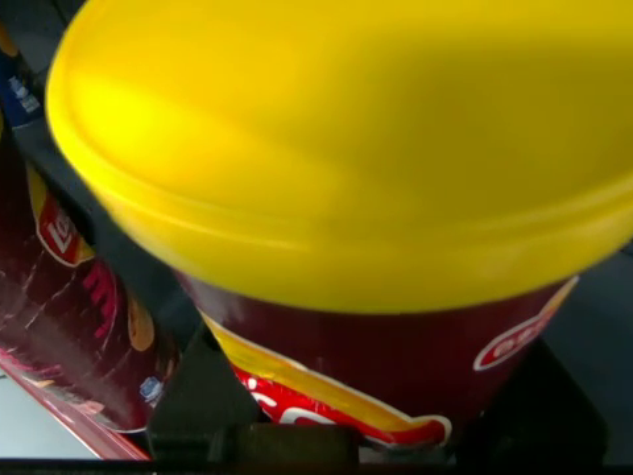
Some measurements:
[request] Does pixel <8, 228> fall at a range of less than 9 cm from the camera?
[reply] No
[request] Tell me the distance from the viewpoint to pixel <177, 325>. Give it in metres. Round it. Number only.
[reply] 0.29
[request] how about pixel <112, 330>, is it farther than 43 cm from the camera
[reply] No
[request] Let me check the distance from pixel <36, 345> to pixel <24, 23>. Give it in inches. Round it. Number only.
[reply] 21
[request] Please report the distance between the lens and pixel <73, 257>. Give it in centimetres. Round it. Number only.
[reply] 15
